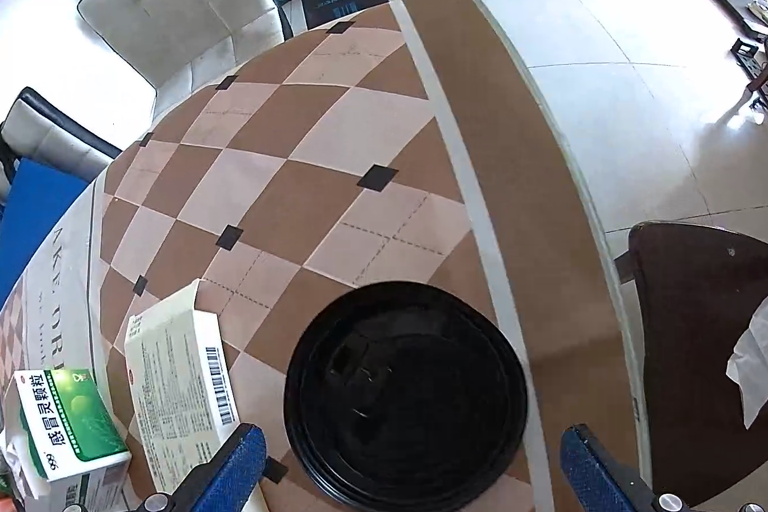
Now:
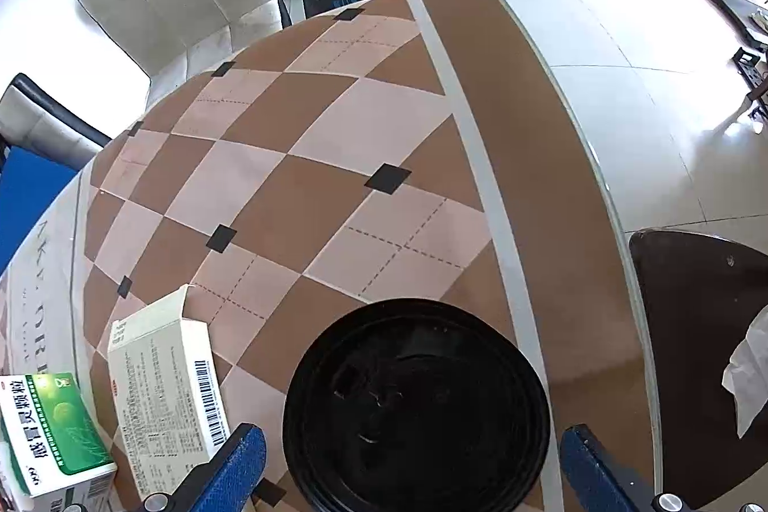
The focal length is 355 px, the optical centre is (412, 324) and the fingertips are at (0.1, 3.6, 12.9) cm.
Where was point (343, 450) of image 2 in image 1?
[339, 424]
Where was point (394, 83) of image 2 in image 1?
[382, 91]
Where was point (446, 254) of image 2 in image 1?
[430, 243]
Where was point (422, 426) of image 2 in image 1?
[410, 399]
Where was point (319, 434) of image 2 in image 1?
[318, 411]
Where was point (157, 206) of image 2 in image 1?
[169, 210]
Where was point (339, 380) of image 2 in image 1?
[335, 359]
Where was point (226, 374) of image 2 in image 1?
[234, 360]
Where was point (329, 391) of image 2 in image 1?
[326, 370]
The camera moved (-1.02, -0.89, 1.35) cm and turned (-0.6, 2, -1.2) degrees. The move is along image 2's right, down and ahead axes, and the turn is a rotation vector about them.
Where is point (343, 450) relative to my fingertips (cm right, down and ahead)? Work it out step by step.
Match in image 1: (339, 424)
Lens distortion: small
Corrected for the turn = (339, 424) rotated by (0.6, -2, 1.2) degrees = (324, 419)
Shift in y = 419 − 450 = -31 px
Pixels from centre = 419 − 324 = 95 px
Depth = (focal length × move down − pixels from centre × move ahead) / shift = (355 × (-0.89) − 95 × 1.35) / (-31) = (-315.95 − 128.25) / (-31) = -444.2 / (-31) = 14.3 cm
Right of the camera ≈ -3.0 cm
Down from the camera ≈ 5.4 cm
Offset = (right, down, depth) − fingertips = (-3.0, 5.4, 14.3) − (0.1, 3.6, 12.9) = (-3.1, 1.8, 1.4) cm
Would the fingertips close on that exact spot? no
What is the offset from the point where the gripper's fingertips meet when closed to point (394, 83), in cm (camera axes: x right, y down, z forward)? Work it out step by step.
Match in image 1: (382, 91)
Lens distortion: noticeable, but triangulation still works here
Corrected for the turn = (382, 91) rotated by (0.6, -2, 1.2) degrees = (374, 84)
Shift in x = 374 − 394 = -20 px
Pixels from centre = 374 − 412 = -38 px
Depth = (focal length × move right − pixels from centre × move ahead) / shift = (355 × (-1.02) − (-38) × 1.35) / (-20) = (-362.1 − (-51.3)) / (-20) = -310.8 / (-20) = 15.5 cm
Right of the camera ≈ -1.0 cm
Down from the camera ≈ -12.7 cm
Offset = (right, down, depth) − fingertips = (-1.0, -12.7, 15.5) − (0.1, 3.6, 12.9) = (-1.1, -16.3, 2.6) cm
Would the fingertips close on that exact spot? no
